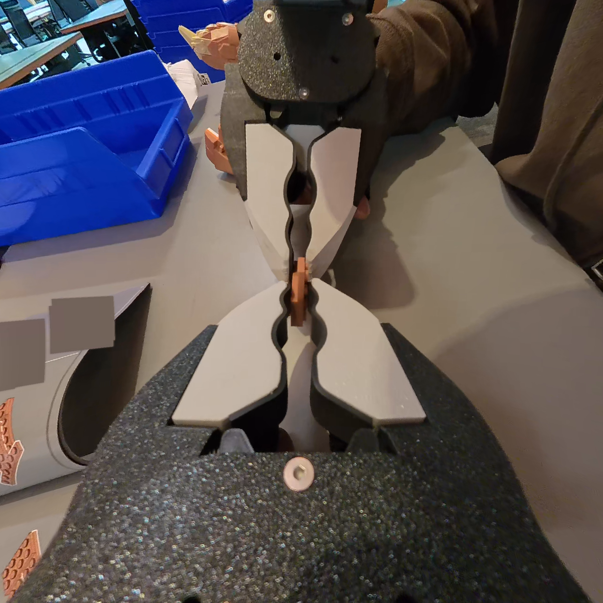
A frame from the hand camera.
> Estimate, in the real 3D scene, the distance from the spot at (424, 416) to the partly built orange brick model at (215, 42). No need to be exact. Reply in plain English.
Looks like 51 centimetres.
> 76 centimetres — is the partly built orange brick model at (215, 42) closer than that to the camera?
yes
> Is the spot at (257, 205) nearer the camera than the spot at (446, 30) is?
yes
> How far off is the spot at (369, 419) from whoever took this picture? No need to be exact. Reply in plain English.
It's 6 centimetres away.
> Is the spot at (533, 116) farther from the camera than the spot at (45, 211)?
no
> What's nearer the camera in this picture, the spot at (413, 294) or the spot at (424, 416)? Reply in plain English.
The spot at (424, 416) is in front.
